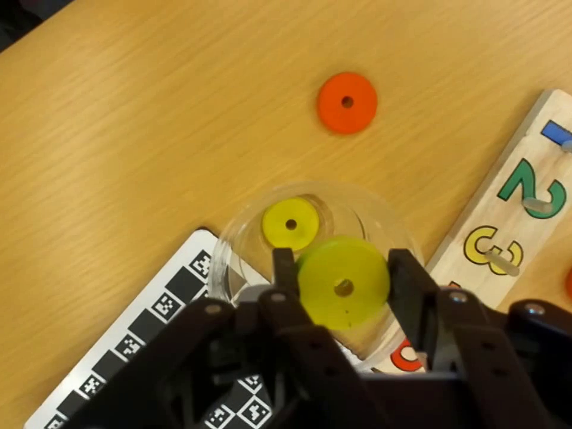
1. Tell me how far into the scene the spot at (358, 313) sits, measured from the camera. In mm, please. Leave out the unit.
168
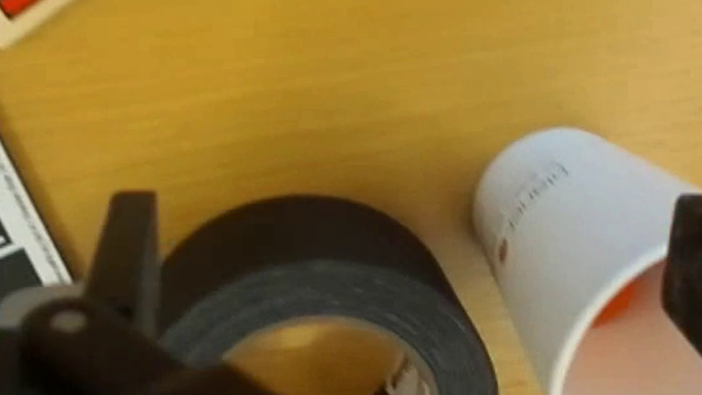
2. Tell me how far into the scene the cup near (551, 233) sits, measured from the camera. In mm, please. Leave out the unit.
279
